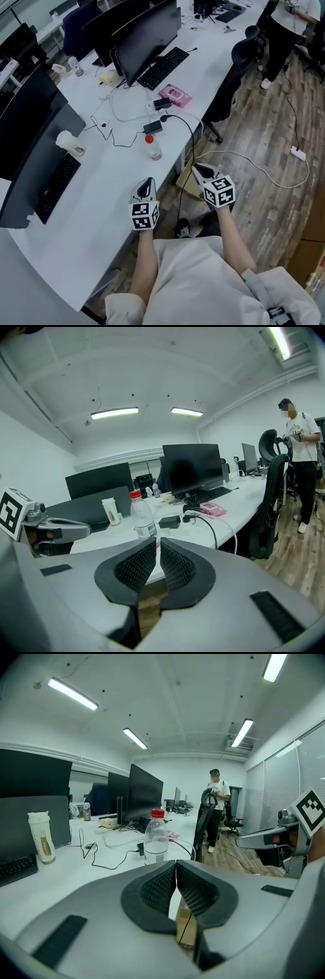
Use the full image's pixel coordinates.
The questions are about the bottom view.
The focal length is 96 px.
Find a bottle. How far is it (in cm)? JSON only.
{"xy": [156, 837], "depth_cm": 22.2}
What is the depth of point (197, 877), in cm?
6.9
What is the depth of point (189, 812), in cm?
213.6
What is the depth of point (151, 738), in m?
3.007
